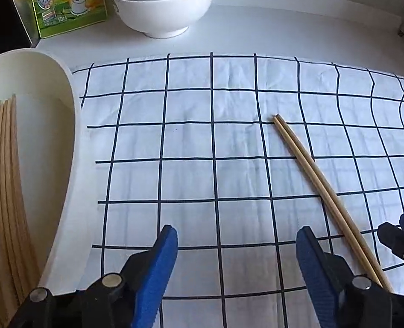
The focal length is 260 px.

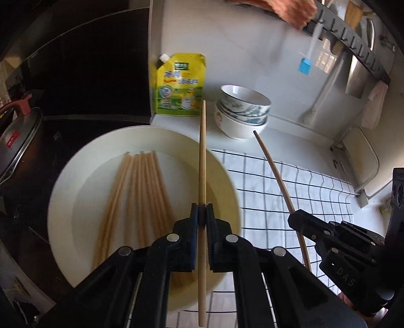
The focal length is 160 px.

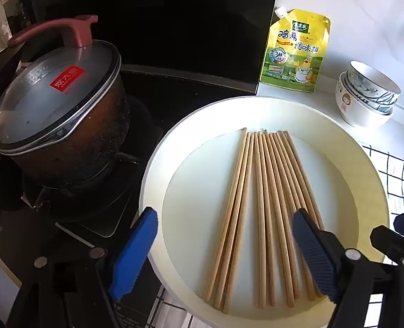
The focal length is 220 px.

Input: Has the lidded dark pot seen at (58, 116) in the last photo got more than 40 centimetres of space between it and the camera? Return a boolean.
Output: false
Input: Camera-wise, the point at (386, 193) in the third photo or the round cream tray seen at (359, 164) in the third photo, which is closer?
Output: the point at (386, 193) in the third photo
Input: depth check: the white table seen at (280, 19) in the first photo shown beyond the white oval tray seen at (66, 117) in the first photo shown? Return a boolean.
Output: true
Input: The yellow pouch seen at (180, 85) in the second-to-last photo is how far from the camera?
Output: 35.7 centimetres
